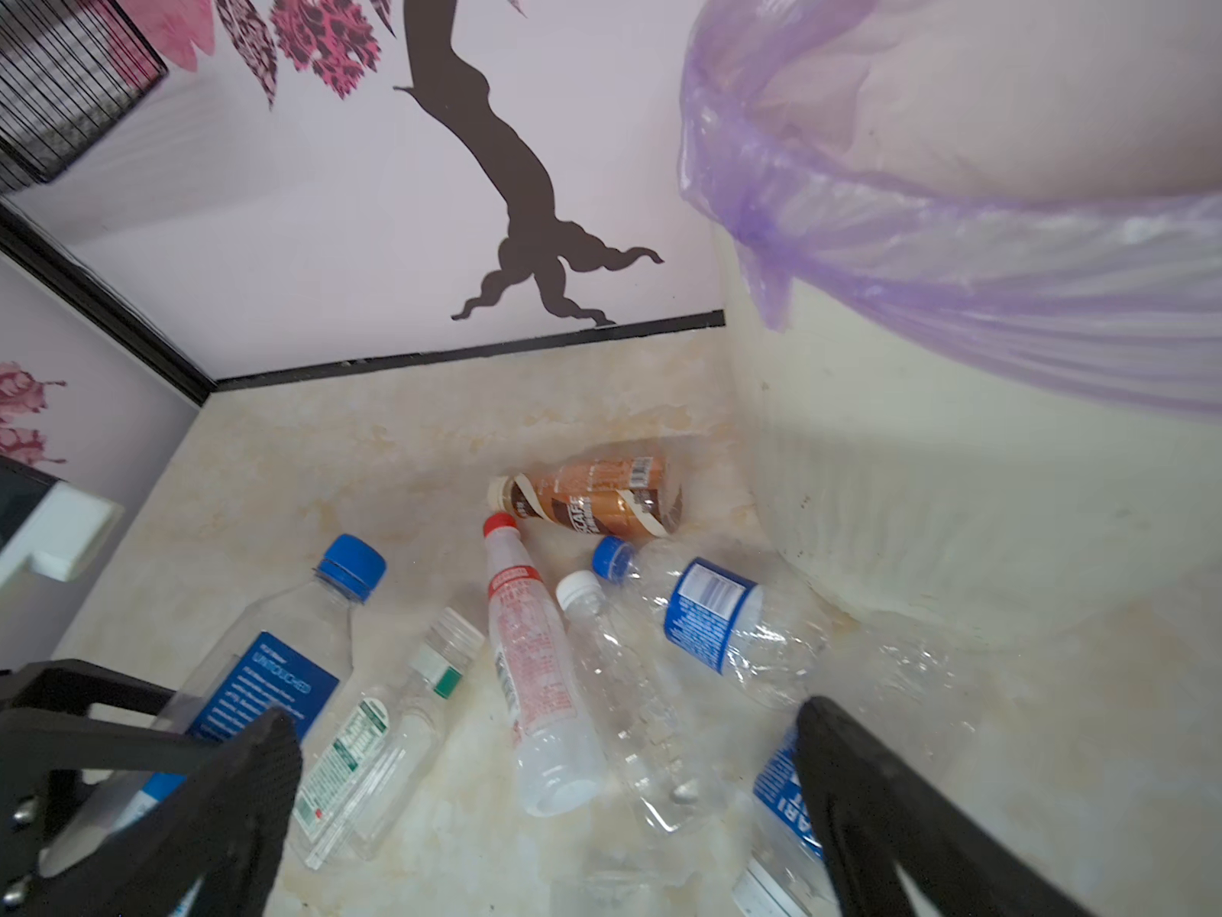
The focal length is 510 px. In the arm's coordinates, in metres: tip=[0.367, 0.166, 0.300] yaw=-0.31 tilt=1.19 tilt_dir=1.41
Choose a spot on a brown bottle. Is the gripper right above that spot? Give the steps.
Brown bottle: at (619, 498)
Where the gripper would land: (704, 842)
Gap right in the image: about -0.016 m
Gap up in the image: about 0.186 m
Image right, in the arm's axes = (cos(yaw), sin(yaw)) = (cos(-0.31), sin(-0.31)) = (0.952, -0.305)
Image up, in the arm's axes = (-sin(yaw), cos(yaw)) = (0.305, 0.952)
Move = gap right * image right + gap up * image up = -0.016 * (0.952, -0.305) + 0.186 * (0.305, 0.952) = (0.041, 0.182) m
Goal = tip + move = (0.367, 0.166) + (0.041, 0.182) = (0.408, 0.348) m
Length of the move = sqrt(0.041^2 + 0.182^2) = 0.187 m
Lined up (within 0.02 m)? 0.187 >= 0.02, so no
